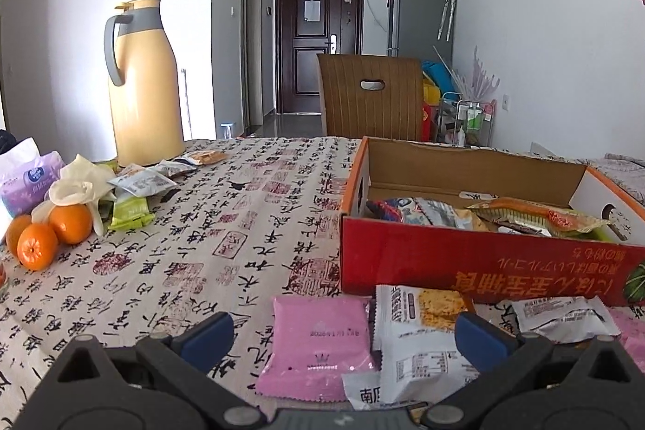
**When the tall yellow thermos jug is moved to the red cardboard box at (626, 270), does it go right or left in the photo?
Options: right | left**
right

**Toward which side of the frame must the tall yellow thermos jug be moved to get to the white cracker packet at (425, 366)? Say left or right.
Options: left | right**
right

**Does the pink packet at (322, 336) measure over 10 cm across?
Options: Yes | No**
No

**In terms of distance from the camera, is the pink packet at (322, 336) closer or farther than the tall yellow thermos jug?
Options: closer | farther**
closer

**Compared to the pink packet at (322, 336), which way vertically is the tall yellow thermos jug in the image, down or up?
Options: down | up**
up

**is the tall yellow thermos jug down or up from the white cracker packet at (425, 366) in the photo? one word answer
Options: up | down**
up

**Within the camera frame, is the tall yellow thermos jug situated up or down from the red cardboard box at (626, 270)?
Options: down | up**
up

**The pink packet at (322, 336) is the destination. Which way should the white cracker packet at (425, 366) be pushed: left or right?
Options: right | left**
left

